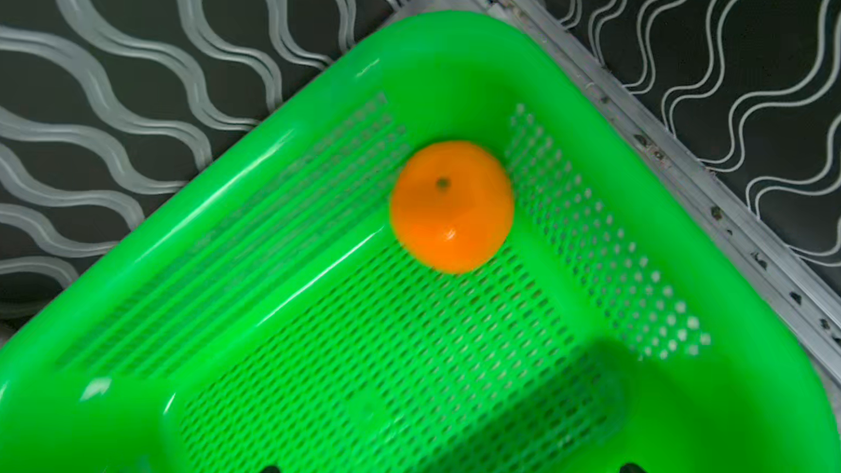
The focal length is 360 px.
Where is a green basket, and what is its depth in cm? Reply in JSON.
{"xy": [449, 406], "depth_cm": 23.7}
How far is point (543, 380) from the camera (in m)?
0.229
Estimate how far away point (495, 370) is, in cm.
23.6
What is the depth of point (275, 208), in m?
0.219
